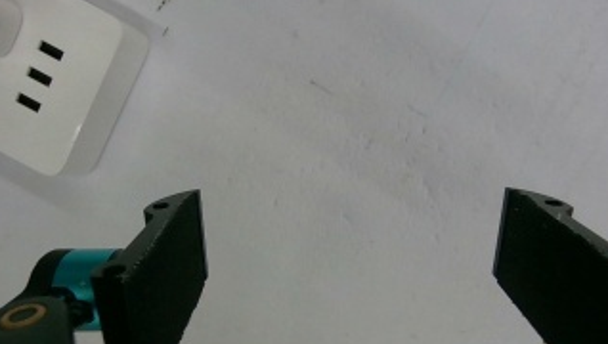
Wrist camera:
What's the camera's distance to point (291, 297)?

233 mm

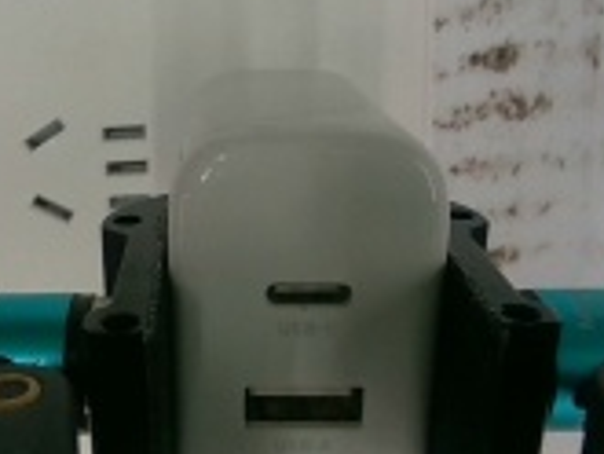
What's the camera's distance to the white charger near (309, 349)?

90 mm

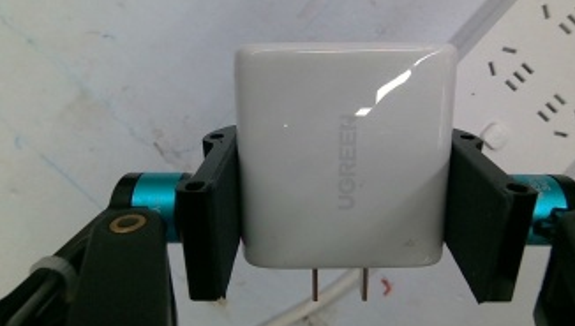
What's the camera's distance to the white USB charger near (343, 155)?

87 mm

